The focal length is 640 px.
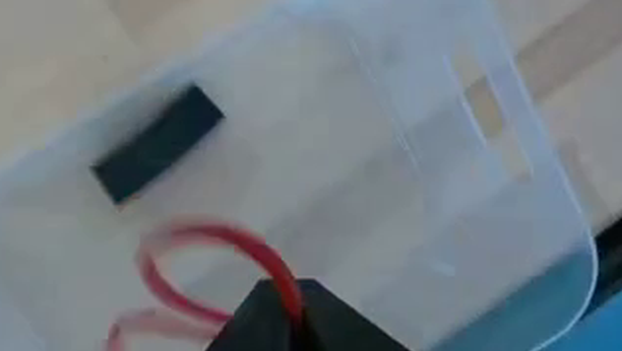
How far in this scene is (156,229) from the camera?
24.9 cm

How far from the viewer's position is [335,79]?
264mm

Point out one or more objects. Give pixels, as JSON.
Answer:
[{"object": "clear plastic bin", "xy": [469, 131]}, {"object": "red rubber band", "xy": [280, 279]}, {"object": "short black band", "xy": [156, 142]}]

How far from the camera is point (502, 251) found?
30.0cm

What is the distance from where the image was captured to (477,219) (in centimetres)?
29.3

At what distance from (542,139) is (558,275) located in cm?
6.4

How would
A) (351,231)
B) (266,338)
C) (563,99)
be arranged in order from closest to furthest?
1. (266,338)
2. (351,231)
3. (563,99)

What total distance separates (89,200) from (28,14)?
0.240ft

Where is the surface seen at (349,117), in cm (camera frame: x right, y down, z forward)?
(1.4, -2.4, 26.7)

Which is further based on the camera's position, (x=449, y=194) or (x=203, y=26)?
(x=449, y=194)

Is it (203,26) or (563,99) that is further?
(563,99)

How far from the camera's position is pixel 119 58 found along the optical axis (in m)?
0.237

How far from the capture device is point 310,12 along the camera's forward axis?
0.258 metres

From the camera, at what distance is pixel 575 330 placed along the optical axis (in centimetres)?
32.4

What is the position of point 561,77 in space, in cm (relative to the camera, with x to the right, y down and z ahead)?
(10.6, -4.2, 29.7)

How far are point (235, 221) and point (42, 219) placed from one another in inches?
3.02

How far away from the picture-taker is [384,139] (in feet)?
0.898
